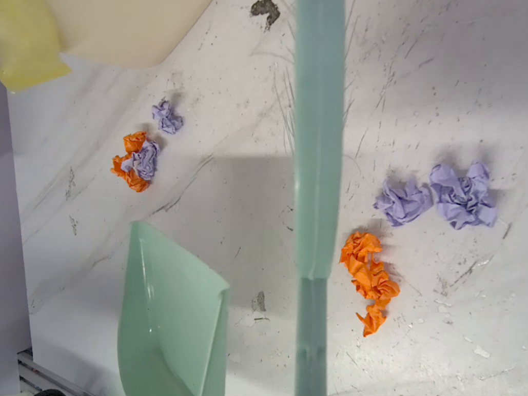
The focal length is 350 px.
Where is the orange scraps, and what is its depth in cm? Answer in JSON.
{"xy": [369, 276], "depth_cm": 25.2}
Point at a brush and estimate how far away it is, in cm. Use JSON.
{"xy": [317, 147], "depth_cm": 7.4}
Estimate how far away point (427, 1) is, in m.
0.236
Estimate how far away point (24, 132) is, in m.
0.545
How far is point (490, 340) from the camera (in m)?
0.237
